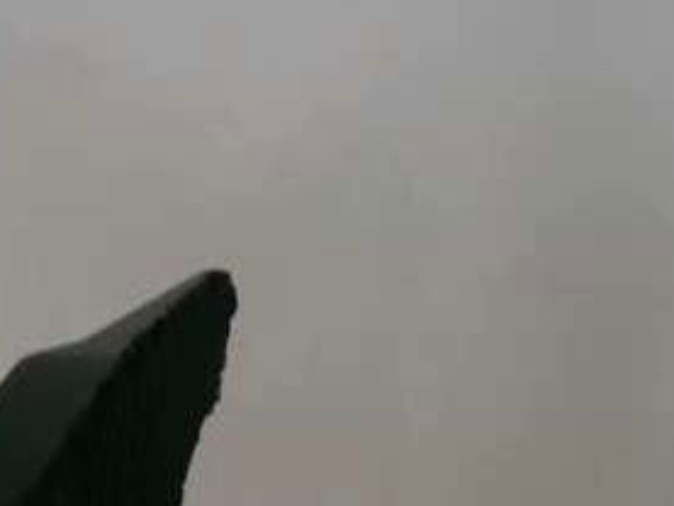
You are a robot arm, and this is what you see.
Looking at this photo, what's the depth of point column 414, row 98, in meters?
Maybe 0.502 meters.
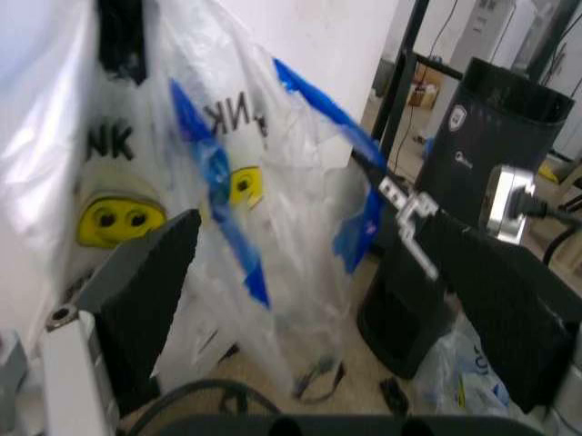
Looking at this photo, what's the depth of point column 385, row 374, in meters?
Maybe 0.843 meters.
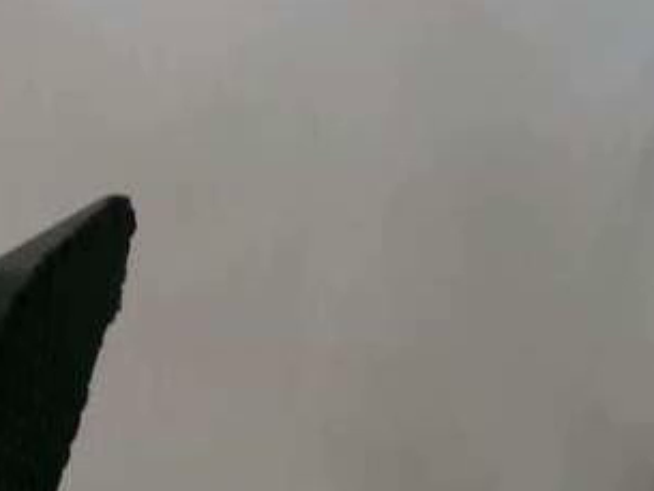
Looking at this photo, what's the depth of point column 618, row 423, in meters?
Maybe 0.523 meters.
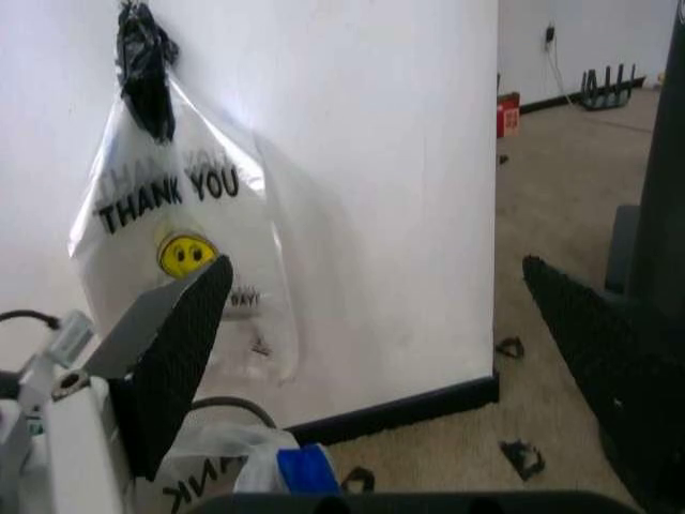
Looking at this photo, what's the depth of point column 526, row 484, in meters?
Maybe 0.580 meters.
